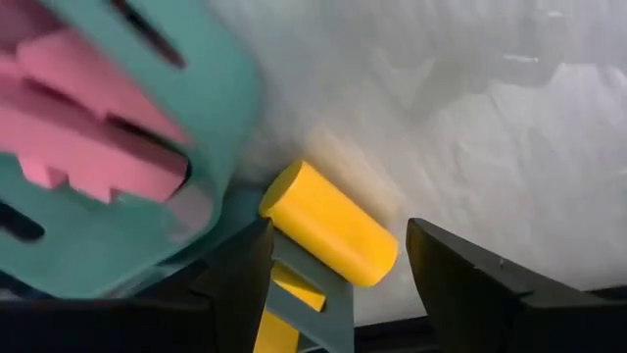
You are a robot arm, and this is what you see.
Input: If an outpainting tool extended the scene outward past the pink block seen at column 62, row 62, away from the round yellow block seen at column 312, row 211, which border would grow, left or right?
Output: left
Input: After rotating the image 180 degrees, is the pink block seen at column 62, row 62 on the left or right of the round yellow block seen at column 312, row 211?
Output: right
